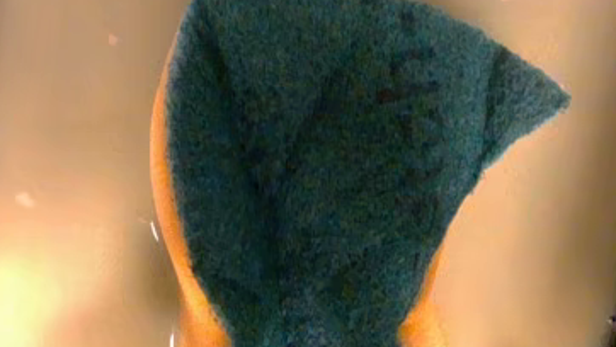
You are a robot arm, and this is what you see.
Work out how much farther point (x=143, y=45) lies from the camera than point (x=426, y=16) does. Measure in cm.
2 centimetres
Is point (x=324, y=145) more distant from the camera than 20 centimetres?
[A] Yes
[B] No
[B] No
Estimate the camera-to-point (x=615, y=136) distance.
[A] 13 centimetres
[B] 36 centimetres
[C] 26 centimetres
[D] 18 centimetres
[A] 13 centimetres
